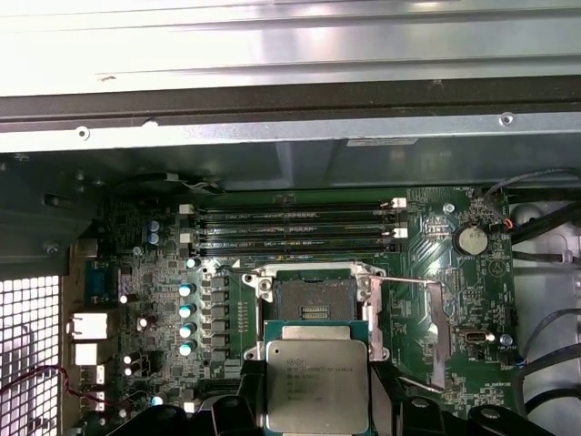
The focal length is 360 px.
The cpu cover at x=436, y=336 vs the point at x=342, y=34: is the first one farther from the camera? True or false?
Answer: false
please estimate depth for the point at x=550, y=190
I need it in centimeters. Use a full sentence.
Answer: In camera coordinates, the point at x=550, y=190 has a depth of 27.3 centimeters.
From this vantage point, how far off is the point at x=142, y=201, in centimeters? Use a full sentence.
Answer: The point at x=142, y=201 is at a depth of 26.8 centimeters.
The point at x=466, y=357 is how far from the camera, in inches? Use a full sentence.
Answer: In this image, the depth of the point at x=466, y=357 is roughly 9.9 inches.
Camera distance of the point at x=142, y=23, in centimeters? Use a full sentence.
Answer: Seen from the camera, the point at x=142, y=23 lies at a depth of 30.1 centimeters.
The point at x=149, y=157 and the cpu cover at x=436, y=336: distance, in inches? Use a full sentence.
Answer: The segment joining the point at x=149, y=157 and the cpu cover at x=436, y=336 has a length of 8.8 inches.
